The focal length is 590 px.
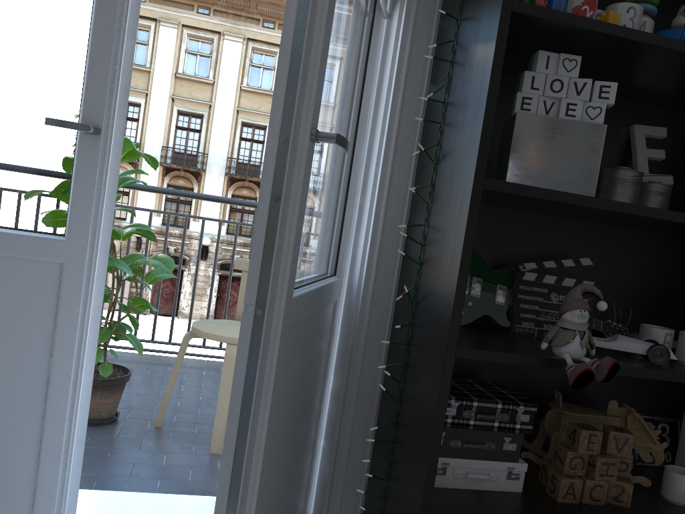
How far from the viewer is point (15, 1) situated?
53.0 inches

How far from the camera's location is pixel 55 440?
4.69 ft

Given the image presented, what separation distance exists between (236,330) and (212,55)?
22.3 m

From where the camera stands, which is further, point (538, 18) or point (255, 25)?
point (255, 25)

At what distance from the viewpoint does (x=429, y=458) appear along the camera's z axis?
1.06m

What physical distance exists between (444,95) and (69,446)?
120 cm

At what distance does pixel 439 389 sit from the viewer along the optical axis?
3.44 ft

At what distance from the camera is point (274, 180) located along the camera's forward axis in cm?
93

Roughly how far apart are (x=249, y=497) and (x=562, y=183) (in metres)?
0.78

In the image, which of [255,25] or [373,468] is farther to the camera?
[255,25]

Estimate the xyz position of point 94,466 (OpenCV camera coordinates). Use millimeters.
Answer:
(-837, 689, 2002)

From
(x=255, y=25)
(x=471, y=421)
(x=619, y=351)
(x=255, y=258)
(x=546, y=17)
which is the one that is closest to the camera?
(x=255, y=258)

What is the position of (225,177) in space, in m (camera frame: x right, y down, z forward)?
(-4.55, -3.28, 23.13)

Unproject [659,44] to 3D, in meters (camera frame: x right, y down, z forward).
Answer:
(0.57, -0.39, 1.07)

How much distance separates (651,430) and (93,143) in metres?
1.46

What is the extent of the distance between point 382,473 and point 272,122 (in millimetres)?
796

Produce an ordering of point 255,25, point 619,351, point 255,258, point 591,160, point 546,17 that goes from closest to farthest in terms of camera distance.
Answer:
point 255,258, point 546,17, point 591,160, point 619,351, point 255,25

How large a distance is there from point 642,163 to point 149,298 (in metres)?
23.0

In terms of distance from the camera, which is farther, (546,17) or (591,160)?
(591,160)

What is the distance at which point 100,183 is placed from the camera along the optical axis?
4.61 ft

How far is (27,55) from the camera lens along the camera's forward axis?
4.46ft

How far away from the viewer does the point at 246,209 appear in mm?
23557

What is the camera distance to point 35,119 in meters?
1.37
